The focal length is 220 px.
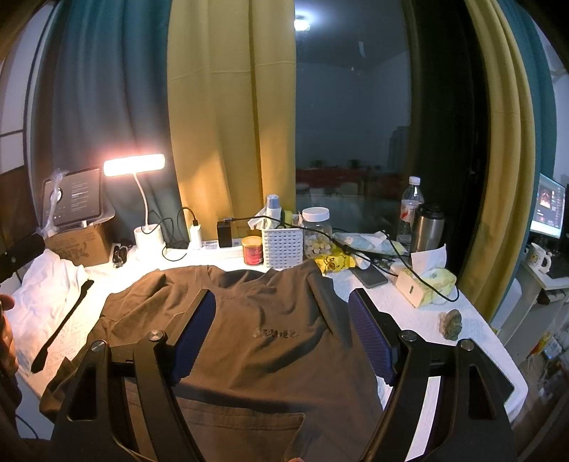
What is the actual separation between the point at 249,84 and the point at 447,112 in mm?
810

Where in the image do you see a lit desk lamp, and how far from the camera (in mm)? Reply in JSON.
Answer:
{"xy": [135, 167], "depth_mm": 407}

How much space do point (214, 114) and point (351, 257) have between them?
472 millimetres

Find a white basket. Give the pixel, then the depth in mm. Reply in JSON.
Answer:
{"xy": [283, 245], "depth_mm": 507}

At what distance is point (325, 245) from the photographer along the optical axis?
0.516 meters

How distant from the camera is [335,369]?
0.886ft

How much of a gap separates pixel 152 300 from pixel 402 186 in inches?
38.83

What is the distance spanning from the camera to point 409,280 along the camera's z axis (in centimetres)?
39.4

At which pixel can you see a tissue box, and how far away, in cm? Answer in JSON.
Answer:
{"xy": [429, 277], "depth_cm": 37.9}

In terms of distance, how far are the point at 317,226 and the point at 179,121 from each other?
0.433 metres

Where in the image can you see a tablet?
[73, 199]

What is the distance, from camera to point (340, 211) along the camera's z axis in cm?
82.0

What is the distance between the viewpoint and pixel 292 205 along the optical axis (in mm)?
560

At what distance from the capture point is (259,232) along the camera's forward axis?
0.639 metres

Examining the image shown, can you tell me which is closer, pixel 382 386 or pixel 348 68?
pixel 382 386

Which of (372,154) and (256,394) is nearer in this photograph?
(256,394)

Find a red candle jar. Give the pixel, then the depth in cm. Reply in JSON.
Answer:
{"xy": [253, 251], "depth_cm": 54.5}

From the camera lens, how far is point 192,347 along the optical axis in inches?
3.00

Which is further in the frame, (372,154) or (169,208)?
(372,154)

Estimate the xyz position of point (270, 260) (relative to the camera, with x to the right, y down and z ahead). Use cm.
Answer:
(-2.6, 6.8, 52.0)

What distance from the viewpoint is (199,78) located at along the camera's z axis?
397 millimetres

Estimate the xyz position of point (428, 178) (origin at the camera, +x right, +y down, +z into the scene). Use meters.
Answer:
(0.653, -0.238, 0.797)
